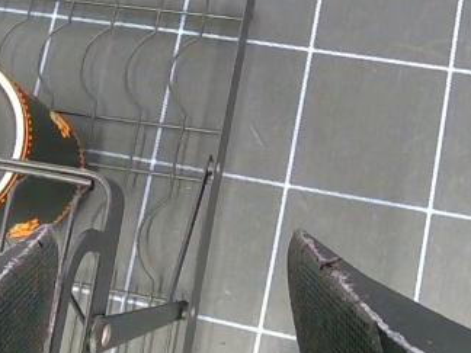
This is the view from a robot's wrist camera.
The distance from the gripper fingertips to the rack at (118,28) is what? Around 13.7 inches
